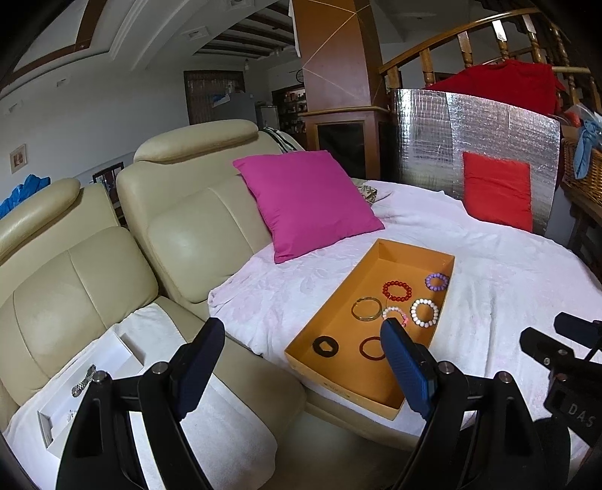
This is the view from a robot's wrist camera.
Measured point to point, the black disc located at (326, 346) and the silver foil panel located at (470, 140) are 1241 mm apart.
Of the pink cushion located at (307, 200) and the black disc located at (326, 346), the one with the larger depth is the pink cushion.
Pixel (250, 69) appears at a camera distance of 4060 mm.
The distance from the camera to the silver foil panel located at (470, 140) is 848 mm.
